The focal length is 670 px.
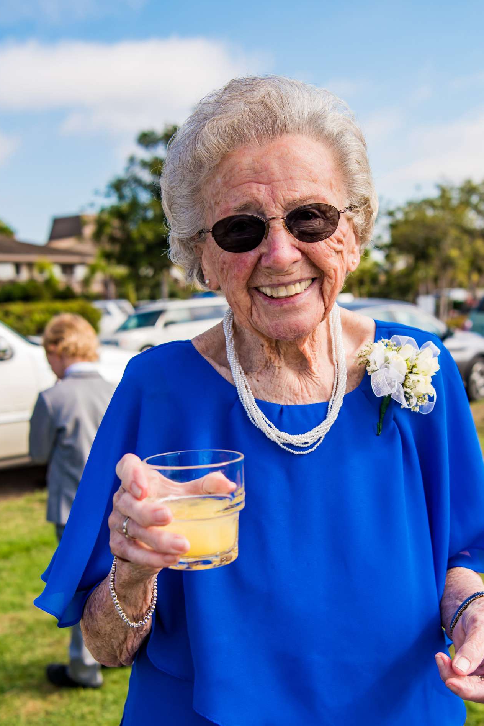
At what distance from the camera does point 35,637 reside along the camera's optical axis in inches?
165

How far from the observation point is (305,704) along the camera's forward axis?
1436mm

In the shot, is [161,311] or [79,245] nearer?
[161,311]

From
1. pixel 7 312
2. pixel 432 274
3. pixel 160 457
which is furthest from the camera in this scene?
pixel 432 274

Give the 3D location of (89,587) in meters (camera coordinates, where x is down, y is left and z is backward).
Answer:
(0.51, 0.35, -1.57)

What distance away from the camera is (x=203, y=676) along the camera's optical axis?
1415 mm

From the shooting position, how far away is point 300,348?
1703 millimetres

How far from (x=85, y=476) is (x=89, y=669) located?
8.34ft

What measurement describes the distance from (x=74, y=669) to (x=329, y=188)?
3.11m

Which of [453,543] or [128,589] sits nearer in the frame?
[128,589]

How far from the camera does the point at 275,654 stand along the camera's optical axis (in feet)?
4.75

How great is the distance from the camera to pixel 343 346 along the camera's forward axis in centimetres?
179

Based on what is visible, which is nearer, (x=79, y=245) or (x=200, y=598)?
(x=200, y=598)

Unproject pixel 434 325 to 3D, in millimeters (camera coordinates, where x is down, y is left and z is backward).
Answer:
(-597, -3019, -10508)

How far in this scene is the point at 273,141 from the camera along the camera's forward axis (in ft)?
5.13

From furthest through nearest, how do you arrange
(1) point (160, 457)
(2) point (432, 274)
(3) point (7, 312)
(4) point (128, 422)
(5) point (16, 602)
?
(2) point (432, 274), (3) point (7, 312), (5) point (16, 602), (4) point (128, 422), (1) point (160, 457)

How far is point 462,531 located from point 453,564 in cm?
9

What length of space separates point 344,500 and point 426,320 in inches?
367

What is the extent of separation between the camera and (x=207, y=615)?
56.2 inches

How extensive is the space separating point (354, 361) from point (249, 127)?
64 cm

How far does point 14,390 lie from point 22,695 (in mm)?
3584

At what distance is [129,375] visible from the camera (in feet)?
5.44

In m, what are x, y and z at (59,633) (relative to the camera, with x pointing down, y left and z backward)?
(1.69, 1.13, -4.26)
